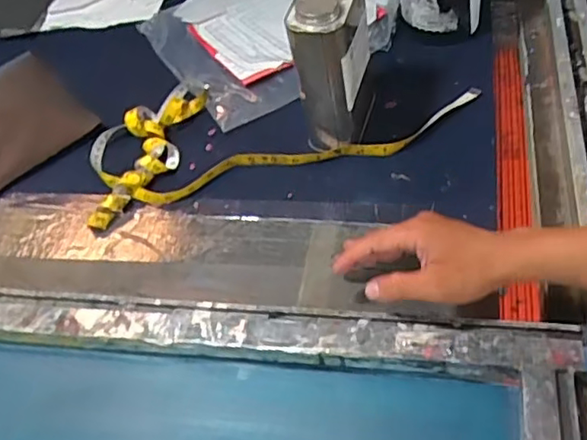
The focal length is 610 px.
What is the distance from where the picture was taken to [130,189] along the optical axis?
2.245 feet

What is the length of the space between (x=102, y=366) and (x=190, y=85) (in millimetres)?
351

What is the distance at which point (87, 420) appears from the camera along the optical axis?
0.557 meters

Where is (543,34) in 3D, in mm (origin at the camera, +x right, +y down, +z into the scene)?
(316, -234, 721)

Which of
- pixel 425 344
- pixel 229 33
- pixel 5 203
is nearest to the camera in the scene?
pixel 425 344

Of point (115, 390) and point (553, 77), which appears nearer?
point (115, 390)

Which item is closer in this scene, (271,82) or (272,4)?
(271,82)

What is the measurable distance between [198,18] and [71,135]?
0.245 m

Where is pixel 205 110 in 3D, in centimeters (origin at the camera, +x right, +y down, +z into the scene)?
(-10.5, -13.5, 74.4)

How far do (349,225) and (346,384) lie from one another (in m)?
0.162

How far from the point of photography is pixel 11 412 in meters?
0.572

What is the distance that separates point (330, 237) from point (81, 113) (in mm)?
344

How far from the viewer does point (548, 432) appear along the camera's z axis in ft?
1.477

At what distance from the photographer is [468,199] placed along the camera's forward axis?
61.7cm

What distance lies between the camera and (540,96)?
67.4 cm

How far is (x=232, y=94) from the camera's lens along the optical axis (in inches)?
29.77

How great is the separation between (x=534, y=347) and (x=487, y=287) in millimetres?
62

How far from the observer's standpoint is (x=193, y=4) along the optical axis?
34.37 inches

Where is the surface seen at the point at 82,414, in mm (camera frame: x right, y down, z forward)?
(-174, 160, 559)

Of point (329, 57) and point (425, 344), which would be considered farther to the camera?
point (329, 57)

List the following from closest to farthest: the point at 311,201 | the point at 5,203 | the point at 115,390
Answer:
1. the point at 115,390
2. the point at 311,201
3. the point at 5,203

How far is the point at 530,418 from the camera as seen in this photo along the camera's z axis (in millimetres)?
460

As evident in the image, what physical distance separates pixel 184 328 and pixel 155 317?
0.028 m
